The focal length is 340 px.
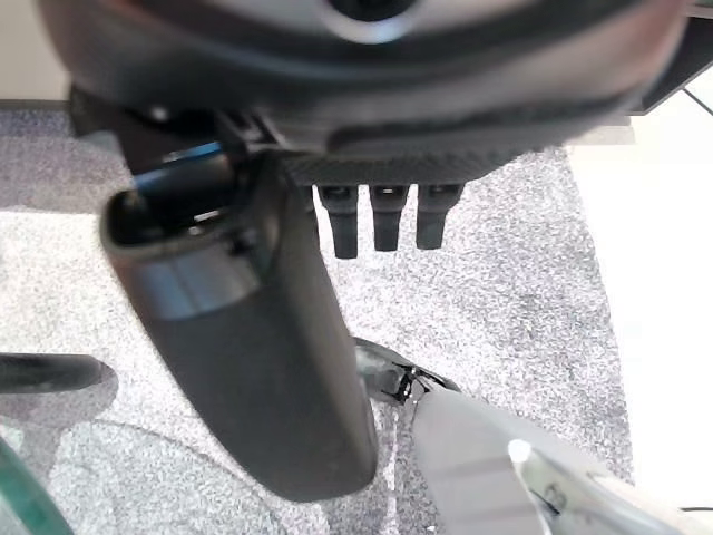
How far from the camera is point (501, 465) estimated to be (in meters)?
0.16

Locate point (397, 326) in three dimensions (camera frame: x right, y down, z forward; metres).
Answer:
(0.057, 0.066, 0.449)

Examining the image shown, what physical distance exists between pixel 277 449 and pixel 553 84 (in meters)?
0.08

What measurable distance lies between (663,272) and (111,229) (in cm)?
66.7

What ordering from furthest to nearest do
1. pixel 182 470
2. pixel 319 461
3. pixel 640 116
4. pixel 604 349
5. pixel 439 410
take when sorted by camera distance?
pixel 640 116 → pixel 604 349 → pixel 182 470 → pixel 439 410 → pixel 319 461

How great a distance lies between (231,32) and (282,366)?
5.2 centimetres

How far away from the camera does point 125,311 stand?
414mm

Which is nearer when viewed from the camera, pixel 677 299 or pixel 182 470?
pixel 182 470

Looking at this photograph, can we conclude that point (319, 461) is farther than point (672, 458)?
No

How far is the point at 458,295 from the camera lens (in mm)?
465

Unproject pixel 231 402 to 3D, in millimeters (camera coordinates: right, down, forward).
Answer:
(-23, 24, 63)

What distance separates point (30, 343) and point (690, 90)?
42.25 inches

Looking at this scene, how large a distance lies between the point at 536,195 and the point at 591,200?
0.09m

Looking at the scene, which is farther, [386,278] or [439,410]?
[386,278]

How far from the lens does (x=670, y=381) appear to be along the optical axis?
0.46 metres

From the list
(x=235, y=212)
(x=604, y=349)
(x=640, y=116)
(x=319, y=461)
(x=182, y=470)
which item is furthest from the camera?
(x=640, y=116)

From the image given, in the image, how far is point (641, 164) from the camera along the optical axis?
529mm

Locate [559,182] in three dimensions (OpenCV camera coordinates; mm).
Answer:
(313, -145, 509)

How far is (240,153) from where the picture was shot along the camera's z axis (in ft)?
0.18

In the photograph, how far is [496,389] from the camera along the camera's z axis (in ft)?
1.45

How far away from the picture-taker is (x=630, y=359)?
462 millimetres

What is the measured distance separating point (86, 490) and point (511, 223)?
63.6cm

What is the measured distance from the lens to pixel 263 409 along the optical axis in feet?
0.21
